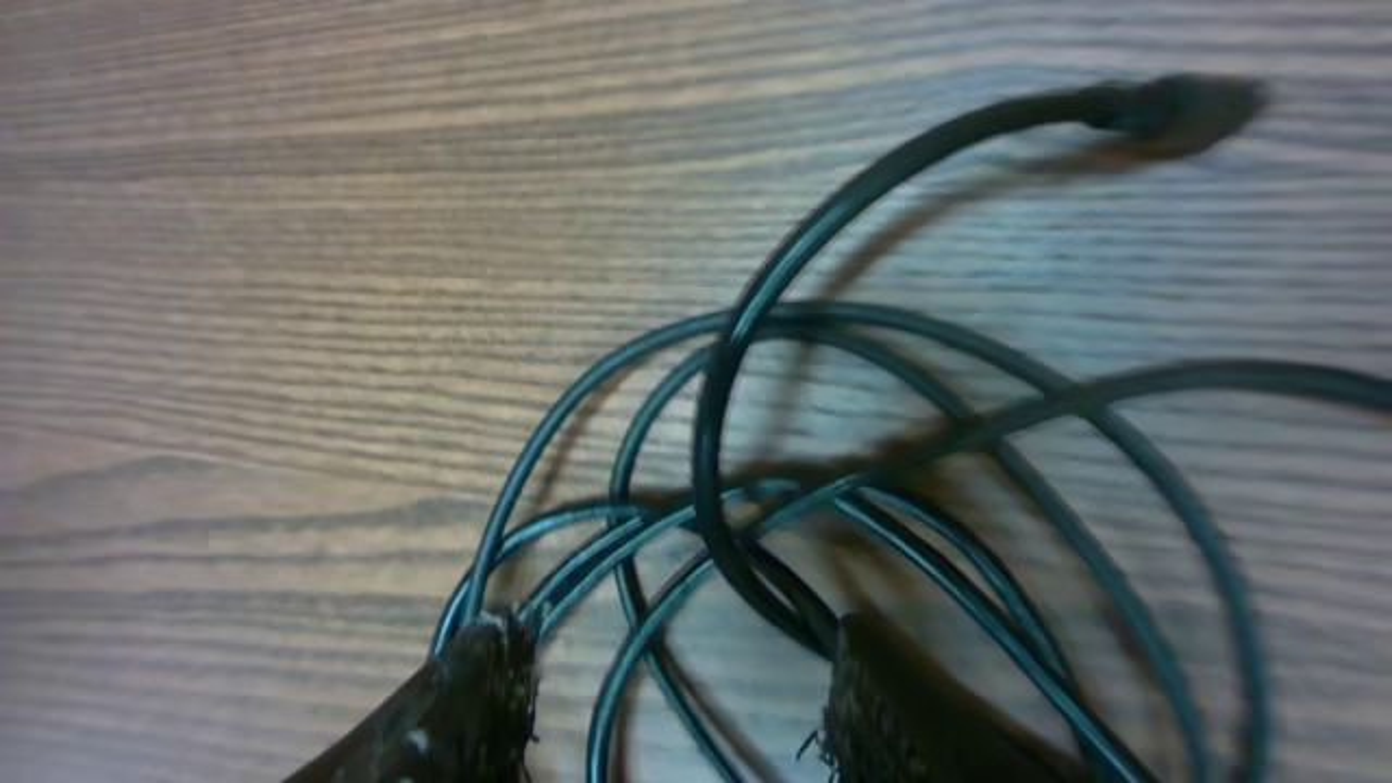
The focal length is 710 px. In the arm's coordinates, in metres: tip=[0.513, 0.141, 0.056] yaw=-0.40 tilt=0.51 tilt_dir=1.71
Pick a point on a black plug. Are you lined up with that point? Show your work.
Black plug: at (1186, 109)
Going straight down, the gripper lands at: (766, 554)
Gap right in the image ~ 0.079 m
Gap up in the image ~ 0.088 m
Image right, in the arm's axes = (cos(yaw), sin(yaw)) = (cos(-0.40), sin(-0.40)) = (0.921, -0.389)
Image up, in the arm's axes = (-sin(yaw), cos(yaw)) = (0.389, 0.921)
Move = gap right * image right + gap up * image up = 0.079 * (0.921, -0.389) + 0.088 * (0.389, 0.921) = (0.107, 0.050) m
New position = tip + move = (0.513, 0.141) + (0.107, 0.050) = (0.620, 0.191) m
Distance to move = sqrt(0.107**2 + 0.050**2) = 0.118 m
Lined up (within 0.02 m)? 0.118 >= 0.02, so no
